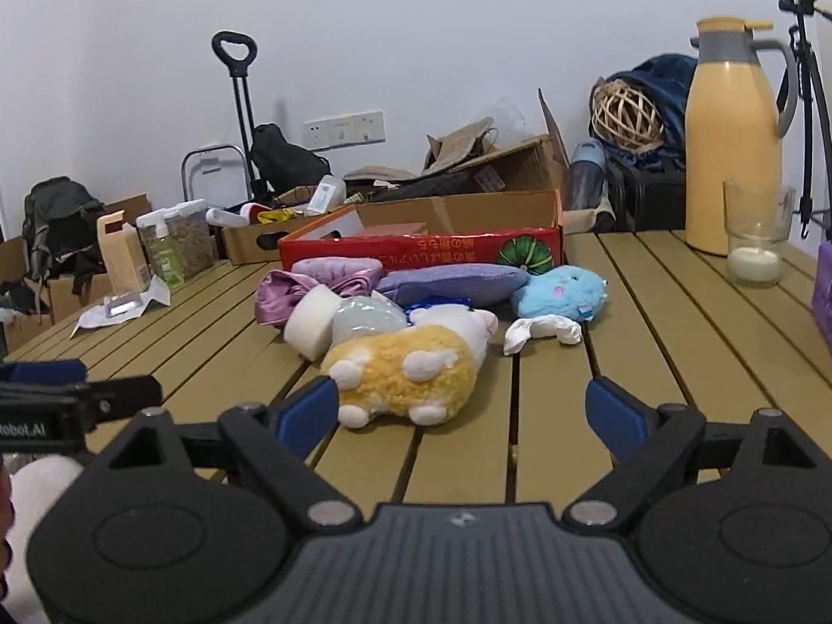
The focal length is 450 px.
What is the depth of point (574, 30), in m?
1.04
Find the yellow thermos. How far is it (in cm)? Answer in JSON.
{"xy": [733, 138], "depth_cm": 44.6}
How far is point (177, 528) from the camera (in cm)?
4.5
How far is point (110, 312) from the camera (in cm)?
52.7
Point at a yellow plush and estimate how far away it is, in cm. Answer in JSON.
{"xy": [404, 372], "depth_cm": 25.7}
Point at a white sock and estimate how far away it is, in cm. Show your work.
Pixel: (565, 331)
Edge pixels: (505, 338), (580, 326)
Size in pixels = √((580 - 505)² + (338 - 326)²) = 76 px
Real size ≈ 6.1 cm
Distance = focal length × real size / size in pixels = 450 × 6.1 / 76 = 36.1 cm
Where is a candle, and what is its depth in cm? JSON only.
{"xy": [757, 234], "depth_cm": 38.9}
